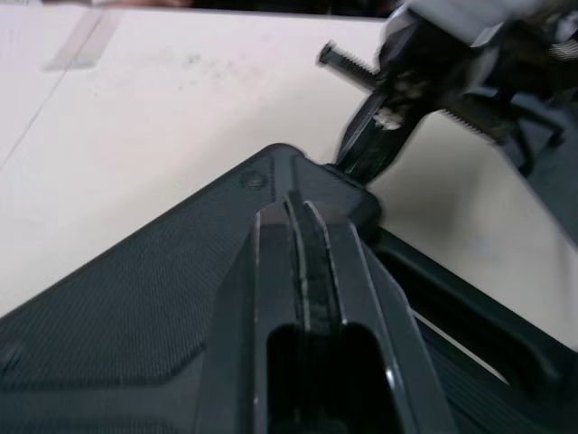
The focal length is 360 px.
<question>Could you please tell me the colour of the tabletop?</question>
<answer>The tabletop is white.</answer>
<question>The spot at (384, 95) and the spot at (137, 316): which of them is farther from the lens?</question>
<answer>the spot at (384, 95)</answer>
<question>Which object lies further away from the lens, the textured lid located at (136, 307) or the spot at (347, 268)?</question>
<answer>the textured lid located at (136, 307)</answer>
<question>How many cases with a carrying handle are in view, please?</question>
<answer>One case.</answer>
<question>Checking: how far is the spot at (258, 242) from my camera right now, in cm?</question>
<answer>6.6cm</answer>
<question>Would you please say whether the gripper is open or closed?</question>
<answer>It looks closed.</answer>
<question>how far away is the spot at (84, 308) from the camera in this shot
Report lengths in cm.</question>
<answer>10.3cm</answer>
